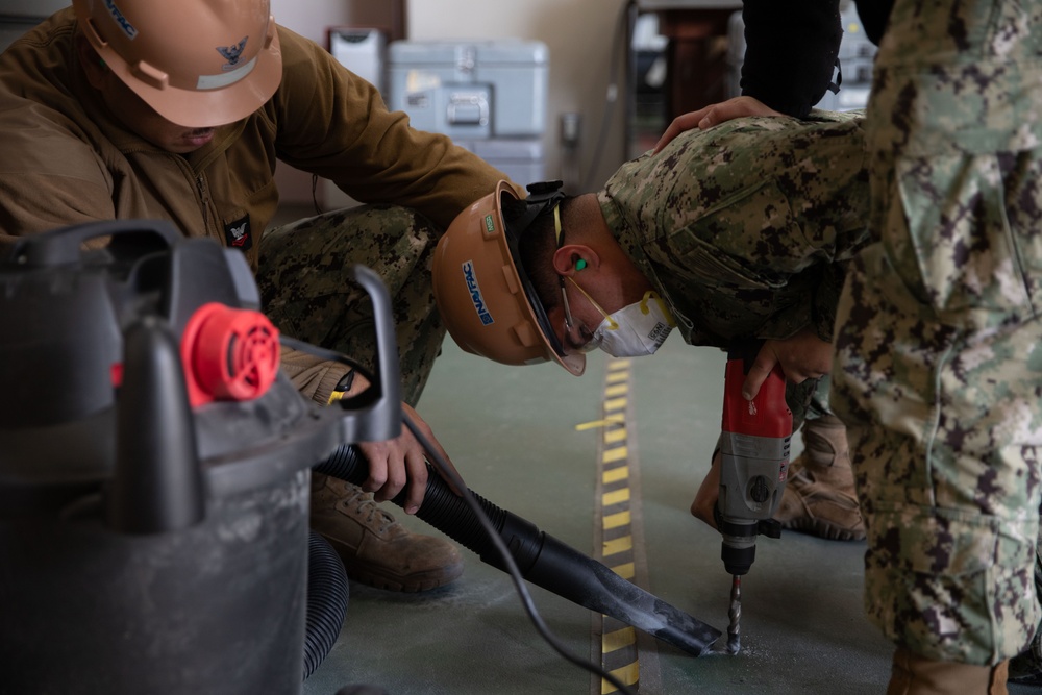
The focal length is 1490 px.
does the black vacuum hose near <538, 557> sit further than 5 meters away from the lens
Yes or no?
No

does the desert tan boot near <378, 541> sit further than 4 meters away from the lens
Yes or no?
No

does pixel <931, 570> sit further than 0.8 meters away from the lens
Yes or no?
Yes

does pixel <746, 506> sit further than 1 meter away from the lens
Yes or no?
Yes

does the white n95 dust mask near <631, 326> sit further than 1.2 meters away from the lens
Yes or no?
Yes

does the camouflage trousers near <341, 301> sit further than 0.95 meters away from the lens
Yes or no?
Yes

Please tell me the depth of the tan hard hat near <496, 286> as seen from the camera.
2.12 meters

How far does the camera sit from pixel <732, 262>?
1.93 meters

